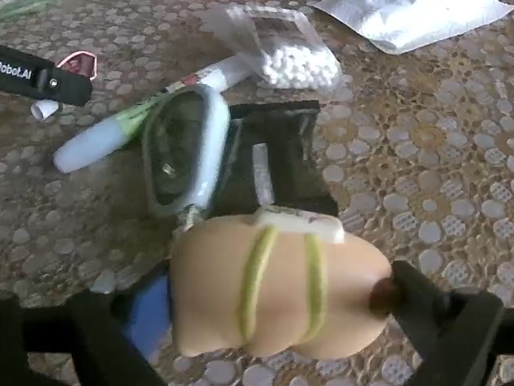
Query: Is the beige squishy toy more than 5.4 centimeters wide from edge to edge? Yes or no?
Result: no
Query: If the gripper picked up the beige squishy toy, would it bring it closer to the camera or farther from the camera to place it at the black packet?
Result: farther
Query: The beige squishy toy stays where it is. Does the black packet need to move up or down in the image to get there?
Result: down
